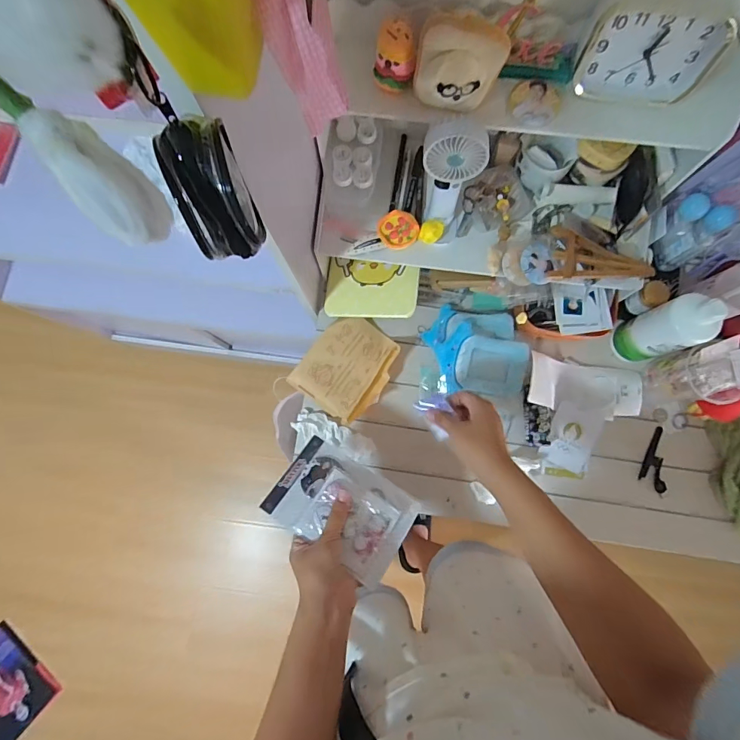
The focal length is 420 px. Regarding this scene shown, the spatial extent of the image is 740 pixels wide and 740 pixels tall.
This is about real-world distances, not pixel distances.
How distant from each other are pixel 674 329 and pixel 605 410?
0.548 ft

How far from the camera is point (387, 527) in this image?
0.514 m

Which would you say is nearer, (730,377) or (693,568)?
(730,377)

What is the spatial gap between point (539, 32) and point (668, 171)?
0.239 metres

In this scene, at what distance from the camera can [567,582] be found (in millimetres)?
386

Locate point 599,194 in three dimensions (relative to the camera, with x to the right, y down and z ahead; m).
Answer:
(0.317, -0.242, 0.573)

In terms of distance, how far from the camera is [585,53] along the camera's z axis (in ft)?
1.435

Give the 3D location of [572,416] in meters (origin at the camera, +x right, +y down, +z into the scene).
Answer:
(0.318, 0.073, 0.656)

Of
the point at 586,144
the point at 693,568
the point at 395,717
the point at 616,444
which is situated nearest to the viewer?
the point at 395,717

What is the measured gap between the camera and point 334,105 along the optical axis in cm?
24.2

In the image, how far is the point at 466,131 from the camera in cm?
45.5

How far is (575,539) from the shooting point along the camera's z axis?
1.320ft

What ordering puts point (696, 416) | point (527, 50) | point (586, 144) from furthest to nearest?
point (696, 416) > point (586, 144) > point (527, 50)

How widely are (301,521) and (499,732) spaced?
0.296 meters

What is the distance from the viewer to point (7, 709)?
1.291 meters

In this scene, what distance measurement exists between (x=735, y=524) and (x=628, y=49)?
654mm

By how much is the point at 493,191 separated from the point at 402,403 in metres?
0.341

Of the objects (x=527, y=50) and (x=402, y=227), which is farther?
(x=402, y=227)

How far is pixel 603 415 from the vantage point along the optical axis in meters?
0.659

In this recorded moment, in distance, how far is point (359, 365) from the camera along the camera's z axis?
0.688 metres

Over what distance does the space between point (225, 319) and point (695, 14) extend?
47.12 inches

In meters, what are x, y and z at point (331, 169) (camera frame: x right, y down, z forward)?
(-0.052, -0.276, 0.575)

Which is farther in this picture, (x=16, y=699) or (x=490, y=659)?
(x=16, y=699)
